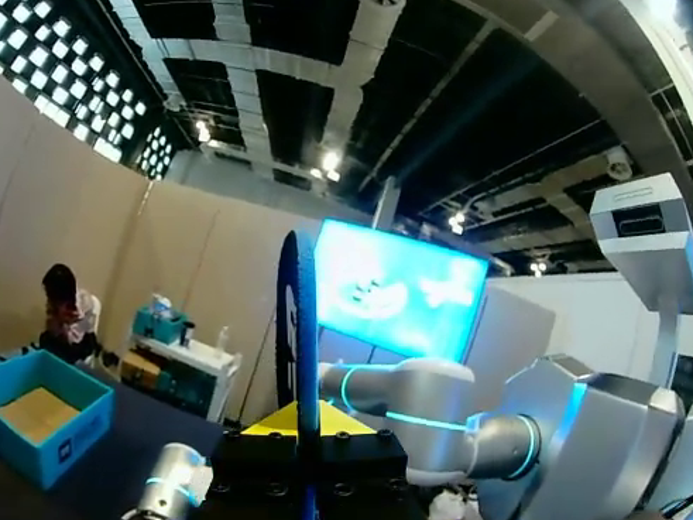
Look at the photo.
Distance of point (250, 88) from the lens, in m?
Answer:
about 5.336m
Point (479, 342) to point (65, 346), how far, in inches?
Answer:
about 114.1in
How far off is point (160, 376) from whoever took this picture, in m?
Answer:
about 1.537m
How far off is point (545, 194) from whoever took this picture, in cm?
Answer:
about 561.3cm
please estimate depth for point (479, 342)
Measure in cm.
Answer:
about 214.2cm
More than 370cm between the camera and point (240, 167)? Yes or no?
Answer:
yes
